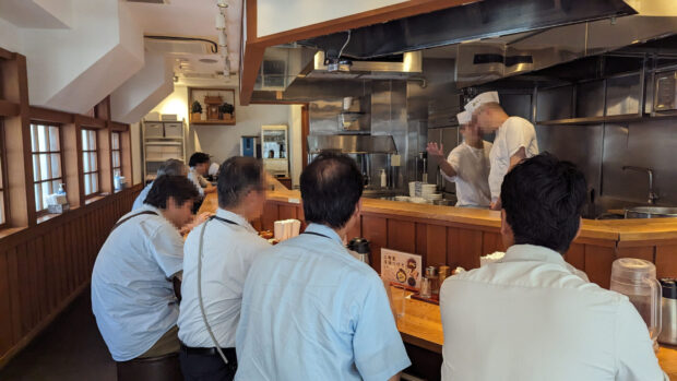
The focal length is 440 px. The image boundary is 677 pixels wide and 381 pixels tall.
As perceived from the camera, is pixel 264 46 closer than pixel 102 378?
Yes

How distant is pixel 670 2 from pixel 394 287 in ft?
7.23

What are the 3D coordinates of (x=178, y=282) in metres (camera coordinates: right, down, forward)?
(-0.95, 0.54, 2.61)

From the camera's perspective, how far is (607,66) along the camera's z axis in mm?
3768

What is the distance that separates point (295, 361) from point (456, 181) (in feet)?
9.18

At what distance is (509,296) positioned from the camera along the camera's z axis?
97cm

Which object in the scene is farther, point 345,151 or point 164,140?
point 164,140

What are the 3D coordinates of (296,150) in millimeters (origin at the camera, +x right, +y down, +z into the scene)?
(-957, -919, 10000)

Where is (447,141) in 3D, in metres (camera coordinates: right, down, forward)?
(1.32, -0.60, 5.33)

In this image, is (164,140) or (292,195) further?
(164,140)

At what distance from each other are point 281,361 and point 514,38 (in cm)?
306

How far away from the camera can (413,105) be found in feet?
20.6

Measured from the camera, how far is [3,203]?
3.66m

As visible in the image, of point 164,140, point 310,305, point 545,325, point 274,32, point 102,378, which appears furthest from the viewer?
point 164,140

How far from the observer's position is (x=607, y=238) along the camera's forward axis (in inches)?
68.0

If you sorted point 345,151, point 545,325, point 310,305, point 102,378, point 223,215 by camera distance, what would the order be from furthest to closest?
point 345,151
point 102,378
point 223,215
point 310,305
point 545,325

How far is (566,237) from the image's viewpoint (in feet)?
3.45

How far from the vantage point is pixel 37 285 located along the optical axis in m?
4.00

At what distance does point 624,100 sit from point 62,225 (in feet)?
18.3

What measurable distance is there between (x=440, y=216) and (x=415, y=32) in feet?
3.64

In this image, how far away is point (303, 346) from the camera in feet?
3.89

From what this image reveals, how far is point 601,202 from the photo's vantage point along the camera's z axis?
4.00m

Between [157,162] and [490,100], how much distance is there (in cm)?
757
